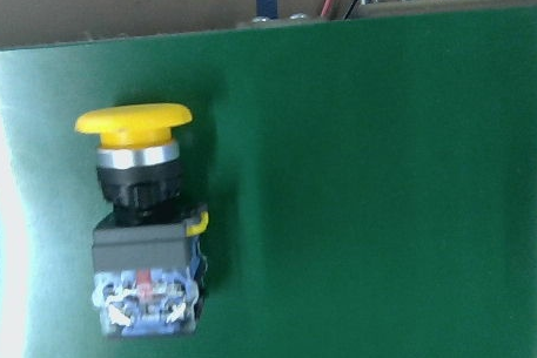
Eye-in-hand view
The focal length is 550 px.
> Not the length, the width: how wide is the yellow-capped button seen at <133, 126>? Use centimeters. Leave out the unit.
1.6
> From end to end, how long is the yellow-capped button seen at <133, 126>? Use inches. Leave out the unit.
1.5
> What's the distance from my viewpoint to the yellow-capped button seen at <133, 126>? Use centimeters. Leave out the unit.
18.6
